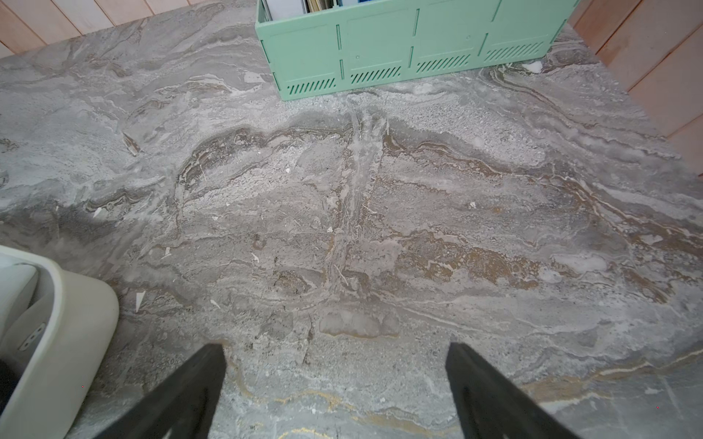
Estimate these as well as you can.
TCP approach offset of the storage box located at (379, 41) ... 25.7 centimeters
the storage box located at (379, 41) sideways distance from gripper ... right 4.4 centimeters
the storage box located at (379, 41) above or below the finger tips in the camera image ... above
